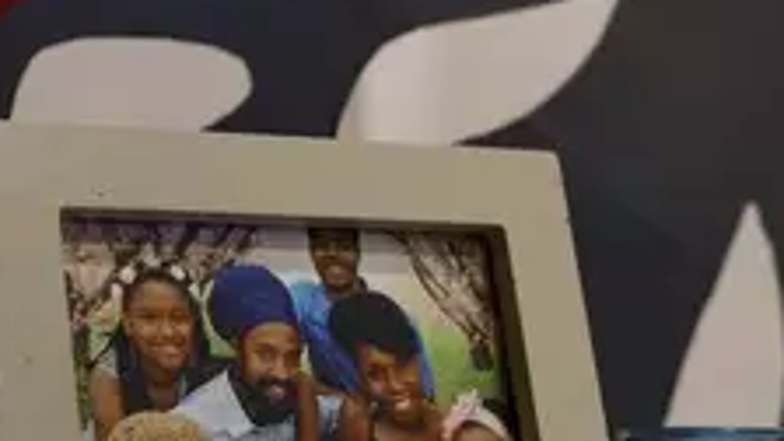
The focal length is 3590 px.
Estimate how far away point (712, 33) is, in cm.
126.0
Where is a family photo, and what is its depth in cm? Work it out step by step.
Location: (292, 386)
Opposite edges: (71, 351), (526, 432)
Size in pixels = √((526 − 71)² + (432 − 351)²) = 462 px
Physical size ≈ 14.2 cm
Depth = focal length × physical size ÷ size in pixels = 3590 × 14.2 ÷ 462 = 110.3 cm
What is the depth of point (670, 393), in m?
1.232
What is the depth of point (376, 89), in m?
1.223
